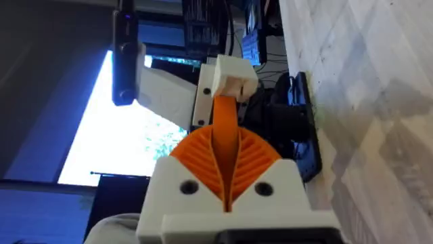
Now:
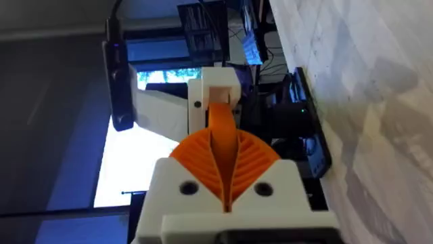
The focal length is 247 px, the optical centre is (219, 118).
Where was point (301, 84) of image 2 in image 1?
[302, 88]
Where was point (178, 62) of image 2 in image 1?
[172, 50]
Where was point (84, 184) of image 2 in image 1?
[52, 157]
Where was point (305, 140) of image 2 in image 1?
[297, 144]
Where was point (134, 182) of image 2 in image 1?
[107, 164]
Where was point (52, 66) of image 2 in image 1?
[38, 28]
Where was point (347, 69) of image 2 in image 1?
[356, 79]
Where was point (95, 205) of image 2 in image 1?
[60, 181]
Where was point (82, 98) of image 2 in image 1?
[65, 68]
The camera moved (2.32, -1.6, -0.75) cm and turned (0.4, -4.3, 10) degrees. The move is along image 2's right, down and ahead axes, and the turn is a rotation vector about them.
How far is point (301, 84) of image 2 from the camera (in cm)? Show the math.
Match in image 1: (302, 88)
Lens distortion: small
With the camera's turn undone = (302, 88) rotated by (-0.4, 4.3, -10) degrees = (316, 73)
Shift in x = 316 - 301 = 15 px
Pixels from centre = 316 - 219 = 97 px
Depth = (focal length * move right - pixels from centre * move ahead) / shift = (247 * 2.32 - 97 * (-0.75)) / 15 = (573.04 - (-72.75)) / 15 = 645.79 / 15 = 43.1 cm
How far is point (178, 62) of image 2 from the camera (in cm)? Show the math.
Match in image 1: (172, 50)
Lens distortion: small
With the camera's turn undone = (172, 50) rotated by (-0.4, 4.3, -10) degrees = (180, 60)
Shift in x = 180 - 178 = 2 px, too small to triangulate
Depth ~ 315.4 cm
